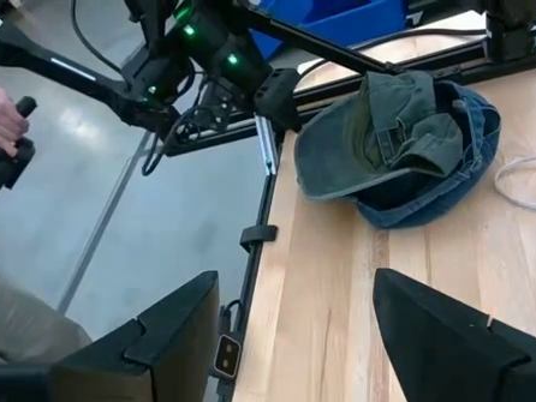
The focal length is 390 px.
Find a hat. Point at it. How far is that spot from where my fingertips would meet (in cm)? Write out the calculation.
Where the fingertips would meet: at (294, 284), depth ≈ 10.9 cm
Hat: at (385, 148), depth ≈ 51.3 cm
Ahead = object depth - fingertip depth = 51.3 - 10.9 = 40.4 cm
Right of the fingertips ≈ 15.9 cm
Down from the fingertips ≈ -11.1 cm
Total distance = sqrt(ahead^2 + right^2 + down^2) = sqrt(40.4^2 + 15.9^2 + (-11.1)^2) = 44.8 cm
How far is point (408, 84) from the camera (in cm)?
49.6
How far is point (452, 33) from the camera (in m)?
0.63
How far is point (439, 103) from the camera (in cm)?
48.3
